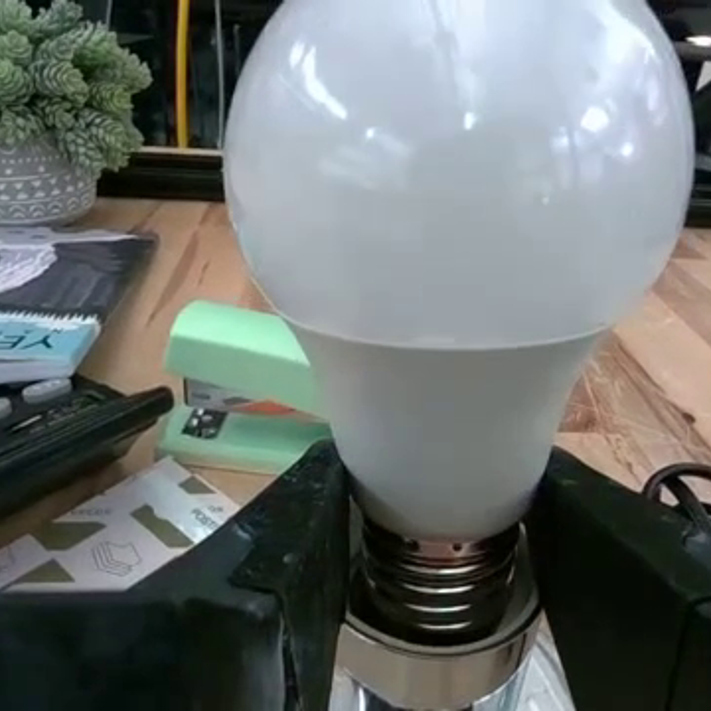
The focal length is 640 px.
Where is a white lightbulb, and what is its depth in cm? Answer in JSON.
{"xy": [459, 151], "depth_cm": 6.1}
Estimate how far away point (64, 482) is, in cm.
21.2
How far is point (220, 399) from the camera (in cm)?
22.6
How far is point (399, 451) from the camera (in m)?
0.083
